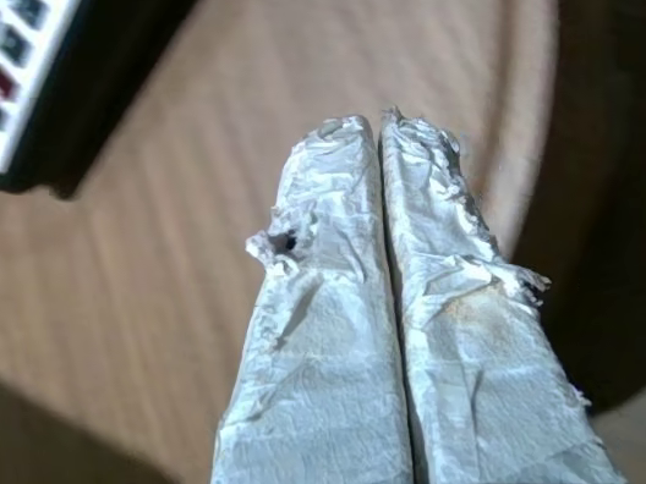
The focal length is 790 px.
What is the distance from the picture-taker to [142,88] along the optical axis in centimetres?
28.7

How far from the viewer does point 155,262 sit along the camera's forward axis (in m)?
0.292

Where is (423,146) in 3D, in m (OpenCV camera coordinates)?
(0.014, -0.013, 0.110)

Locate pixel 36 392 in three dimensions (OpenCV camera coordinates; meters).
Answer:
(-0.117, 0.061, 0.326)

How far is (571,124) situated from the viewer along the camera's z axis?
0.225 metres

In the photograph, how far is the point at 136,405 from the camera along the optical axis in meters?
0.299

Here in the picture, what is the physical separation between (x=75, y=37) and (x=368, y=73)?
0.097 meters

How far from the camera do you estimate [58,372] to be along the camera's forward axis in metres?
0.319

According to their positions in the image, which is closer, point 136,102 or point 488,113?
point 488,113

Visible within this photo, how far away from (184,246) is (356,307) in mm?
205

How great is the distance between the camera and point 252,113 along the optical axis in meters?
0.265

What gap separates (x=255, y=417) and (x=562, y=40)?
0.166m

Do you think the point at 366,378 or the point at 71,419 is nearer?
the point at 366,378

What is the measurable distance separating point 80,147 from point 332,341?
24.6 centimetres

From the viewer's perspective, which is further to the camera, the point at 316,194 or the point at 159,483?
the point at 159,483

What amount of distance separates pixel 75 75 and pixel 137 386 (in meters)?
0.116

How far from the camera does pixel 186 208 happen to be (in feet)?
0.927

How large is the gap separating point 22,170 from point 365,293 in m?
0.224

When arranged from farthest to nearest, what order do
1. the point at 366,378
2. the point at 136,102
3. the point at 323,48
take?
the point at 136,102
the point at 323,48
the point at 366,378

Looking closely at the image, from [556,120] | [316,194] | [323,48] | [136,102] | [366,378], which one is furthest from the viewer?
[136,102]

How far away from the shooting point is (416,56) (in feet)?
0.765

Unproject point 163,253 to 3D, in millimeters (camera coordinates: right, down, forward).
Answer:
(-58, 4, 289)

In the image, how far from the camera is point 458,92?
0.228 metres
